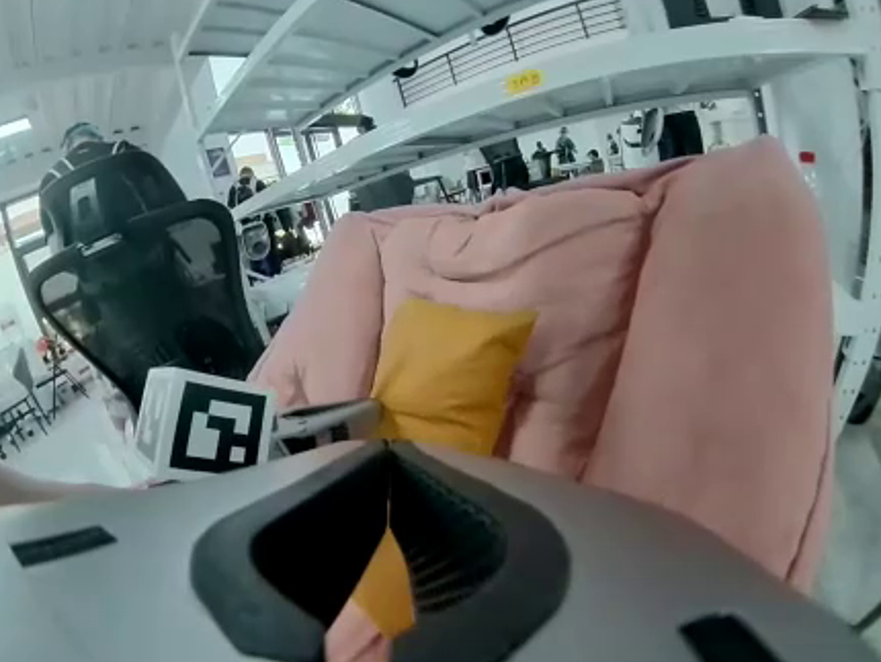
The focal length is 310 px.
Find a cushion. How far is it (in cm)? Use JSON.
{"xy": [445, 365], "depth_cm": 27.3}
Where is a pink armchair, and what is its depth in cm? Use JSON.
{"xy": [677, 369], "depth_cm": 16.5}
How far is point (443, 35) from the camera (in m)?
0.943
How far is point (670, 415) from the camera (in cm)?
15.7
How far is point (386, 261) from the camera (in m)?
0.491
